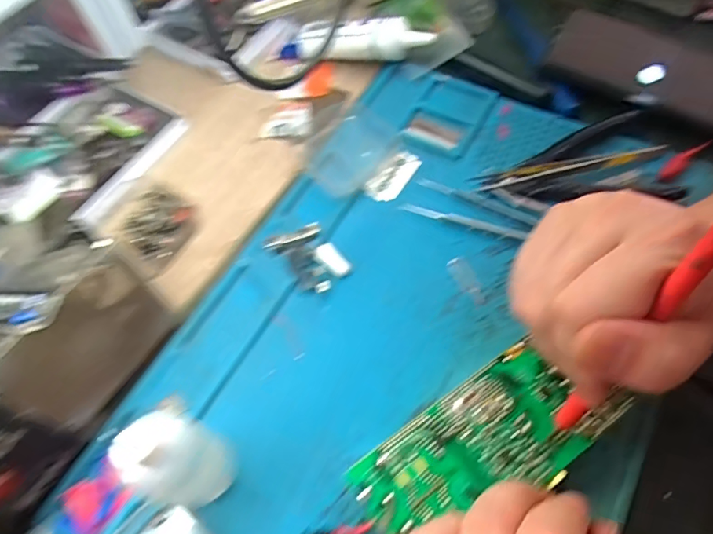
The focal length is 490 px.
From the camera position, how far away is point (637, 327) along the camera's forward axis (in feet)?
0.52

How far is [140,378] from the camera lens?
281mm

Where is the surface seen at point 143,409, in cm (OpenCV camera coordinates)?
(-11.7, 7.8, 27.0)

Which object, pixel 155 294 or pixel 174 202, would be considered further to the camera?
pixel 174 202

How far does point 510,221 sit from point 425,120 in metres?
0.11

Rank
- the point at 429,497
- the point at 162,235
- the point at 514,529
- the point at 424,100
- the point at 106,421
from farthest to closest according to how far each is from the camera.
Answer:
the point at 424,100, the point at 162,235, the point at 106,421, the point at 429,497, the point at 514,529

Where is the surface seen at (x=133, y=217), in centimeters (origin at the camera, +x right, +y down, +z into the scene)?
(-14.2, -3.2, 31.4)

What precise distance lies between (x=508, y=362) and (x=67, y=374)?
215 mm

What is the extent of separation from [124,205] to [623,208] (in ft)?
0.97

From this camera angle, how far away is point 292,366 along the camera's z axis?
0.28 meters

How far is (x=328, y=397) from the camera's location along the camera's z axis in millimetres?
270

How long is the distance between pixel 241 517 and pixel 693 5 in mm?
479

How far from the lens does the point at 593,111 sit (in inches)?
13.45

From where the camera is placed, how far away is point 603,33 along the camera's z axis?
16.02 inches

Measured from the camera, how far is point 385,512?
0.22m

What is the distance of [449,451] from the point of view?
9.10 inches

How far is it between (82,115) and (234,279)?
21.3 cm

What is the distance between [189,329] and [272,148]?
14.7 cm

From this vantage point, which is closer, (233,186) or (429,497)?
(429,497)

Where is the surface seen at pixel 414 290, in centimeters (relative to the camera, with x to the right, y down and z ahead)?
(3.5, 1.4, 29.8)

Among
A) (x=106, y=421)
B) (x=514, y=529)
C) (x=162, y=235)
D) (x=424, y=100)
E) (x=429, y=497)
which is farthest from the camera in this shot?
(x=424, y=100)

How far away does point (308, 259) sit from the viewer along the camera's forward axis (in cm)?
30.4

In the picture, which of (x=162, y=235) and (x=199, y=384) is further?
(x=162, y=235)
